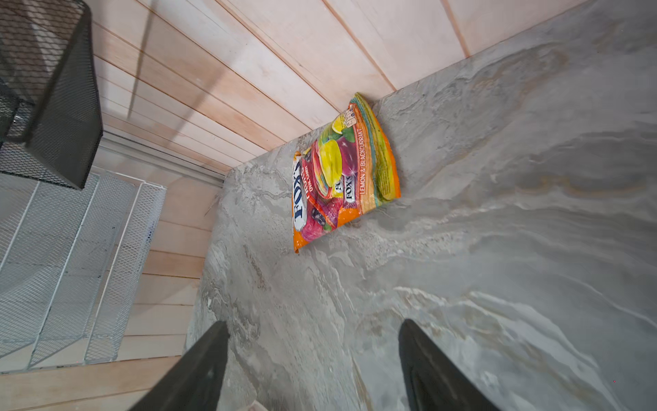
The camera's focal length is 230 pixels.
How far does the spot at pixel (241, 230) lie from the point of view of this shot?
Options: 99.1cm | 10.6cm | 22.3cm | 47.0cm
47.0cm
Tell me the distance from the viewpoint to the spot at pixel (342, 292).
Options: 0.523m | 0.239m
0.239m
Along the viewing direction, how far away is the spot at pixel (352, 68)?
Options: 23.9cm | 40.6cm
23.9cm
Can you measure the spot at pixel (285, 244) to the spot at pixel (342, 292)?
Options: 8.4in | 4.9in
4.9in
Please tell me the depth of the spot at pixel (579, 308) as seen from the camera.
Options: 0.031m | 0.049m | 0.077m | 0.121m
0.121m
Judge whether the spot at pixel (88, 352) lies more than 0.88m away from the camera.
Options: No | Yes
No
